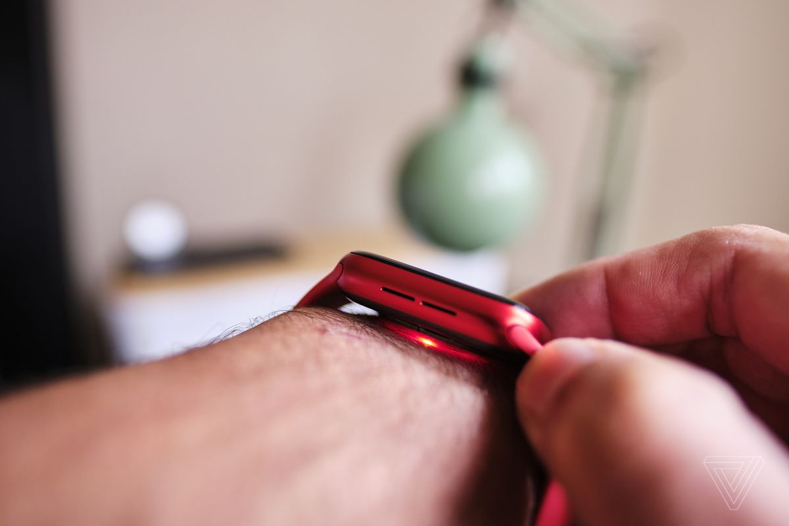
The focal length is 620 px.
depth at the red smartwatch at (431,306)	0.12 metres
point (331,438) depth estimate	0.10 metres
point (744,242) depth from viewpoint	0.12 metres
